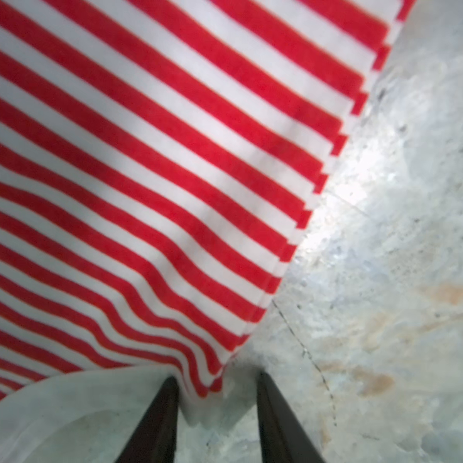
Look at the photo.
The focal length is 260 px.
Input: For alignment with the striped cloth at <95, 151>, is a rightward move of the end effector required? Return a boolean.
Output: false
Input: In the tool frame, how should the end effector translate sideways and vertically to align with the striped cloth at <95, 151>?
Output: left by 3.1 cm, up by 7.6 cm
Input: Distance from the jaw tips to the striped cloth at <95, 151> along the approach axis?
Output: 1.0 cm
